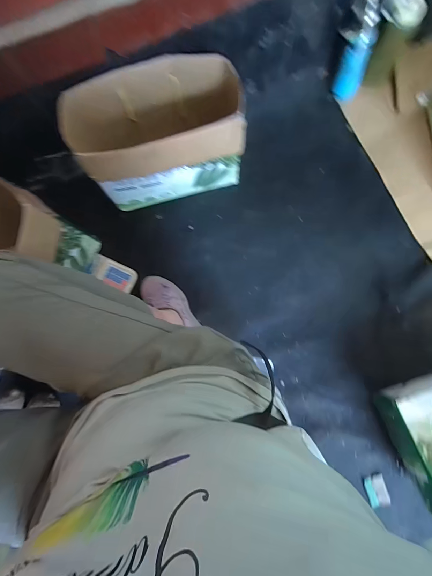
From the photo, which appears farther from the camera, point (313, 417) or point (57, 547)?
point (313, 417)

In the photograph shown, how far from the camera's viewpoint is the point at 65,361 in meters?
0.340

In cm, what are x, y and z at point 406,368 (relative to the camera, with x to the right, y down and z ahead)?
(47.5, 20.0, 67.8)

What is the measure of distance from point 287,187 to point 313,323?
15.43 inches

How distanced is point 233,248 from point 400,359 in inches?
20.28

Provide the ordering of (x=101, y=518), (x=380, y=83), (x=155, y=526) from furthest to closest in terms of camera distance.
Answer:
(x=380, y=83) → (x=101, y=518) → (x=155, y=526)

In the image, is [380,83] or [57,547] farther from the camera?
[380,83]

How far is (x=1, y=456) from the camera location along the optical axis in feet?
1.184

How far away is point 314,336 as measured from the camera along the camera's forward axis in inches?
28.80

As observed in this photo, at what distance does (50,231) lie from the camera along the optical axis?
482mm

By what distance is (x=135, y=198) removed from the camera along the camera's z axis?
71.4cm

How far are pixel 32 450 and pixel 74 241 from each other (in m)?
0.399

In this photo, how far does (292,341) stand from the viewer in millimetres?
738

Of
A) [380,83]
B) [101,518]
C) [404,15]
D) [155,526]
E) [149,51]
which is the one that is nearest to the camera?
[155,526]

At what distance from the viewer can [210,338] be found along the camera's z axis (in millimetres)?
380

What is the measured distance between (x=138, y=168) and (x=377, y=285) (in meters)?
0.672

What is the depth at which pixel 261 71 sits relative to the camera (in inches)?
27.08

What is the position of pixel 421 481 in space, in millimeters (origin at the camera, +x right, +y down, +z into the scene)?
(449, 424, 597)

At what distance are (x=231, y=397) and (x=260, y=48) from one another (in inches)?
29.50

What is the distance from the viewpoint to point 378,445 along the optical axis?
69.9 centimetres

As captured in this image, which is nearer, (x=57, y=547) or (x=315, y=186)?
(x=57, y=547)

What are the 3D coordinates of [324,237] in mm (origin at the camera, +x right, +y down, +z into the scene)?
(304, -141, 762)

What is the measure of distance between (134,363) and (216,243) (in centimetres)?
49.8
